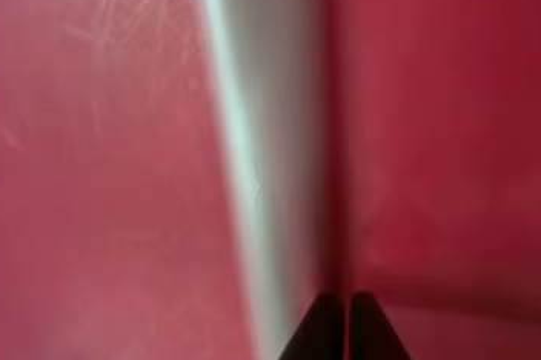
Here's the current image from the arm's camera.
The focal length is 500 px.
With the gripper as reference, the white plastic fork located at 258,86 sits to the left.
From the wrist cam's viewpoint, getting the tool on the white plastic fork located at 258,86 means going up.
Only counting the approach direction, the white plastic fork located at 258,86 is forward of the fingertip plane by 1.5 cm.
